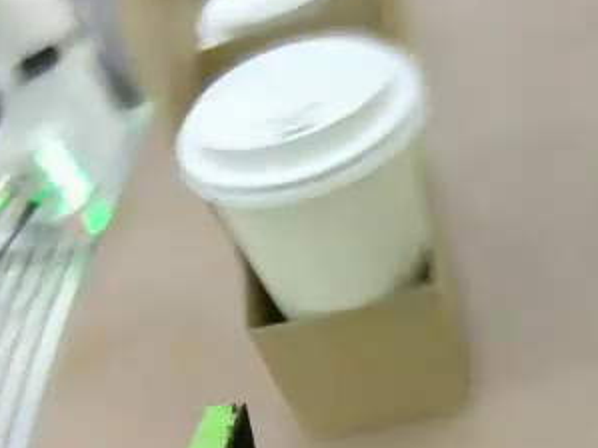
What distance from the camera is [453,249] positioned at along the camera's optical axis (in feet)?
1.373

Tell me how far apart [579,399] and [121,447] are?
247 mm

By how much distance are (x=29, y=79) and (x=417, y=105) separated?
587 millimetres

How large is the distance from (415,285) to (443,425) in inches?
3.24

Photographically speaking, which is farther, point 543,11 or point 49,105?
point 49,105

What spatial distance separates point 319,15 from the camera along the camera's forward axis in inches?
11.84

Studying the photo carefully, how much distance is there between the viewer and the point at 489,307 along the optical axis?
0.379 meters

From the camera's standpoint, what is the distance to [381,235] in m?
0.274

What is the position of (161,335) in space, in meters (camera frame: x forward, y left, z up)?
(0.442, 0.086, -0.067)

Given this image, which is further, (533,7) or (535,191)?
(533,7)

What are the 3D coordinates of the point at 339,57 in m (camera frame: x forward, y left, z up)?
(0.261, -0.014, 0.061)

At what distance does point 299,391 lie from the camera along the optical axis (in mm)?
328

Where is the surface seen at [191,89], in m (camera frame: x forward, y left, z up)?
(0.301, 0.046, 0.056)

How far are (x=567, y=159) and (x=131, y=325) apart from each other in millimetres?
298

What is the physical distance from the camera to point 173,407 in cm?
39.8

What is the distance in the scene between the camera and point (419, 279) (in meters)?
0.308

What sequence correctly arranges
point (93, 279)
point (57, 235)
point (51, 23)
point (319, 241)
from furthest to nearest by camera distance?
1. point (57, 235)
2. point (51, 23)
3. point (93, 279)
4. point (319, 241)

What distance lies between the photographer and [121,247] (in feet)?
1.702

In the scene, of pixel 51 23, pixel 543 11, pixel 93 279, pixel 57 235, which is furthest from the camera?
pixel 57 235

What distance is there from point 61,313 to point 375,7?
53.5cm

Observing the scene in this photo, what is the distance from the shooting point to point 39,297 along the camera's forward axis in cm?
74.6

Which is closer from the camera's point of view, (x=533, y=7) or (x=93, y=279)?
(x=93, y=279)

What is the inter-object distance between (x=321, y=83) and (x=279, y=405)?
192 millimetres
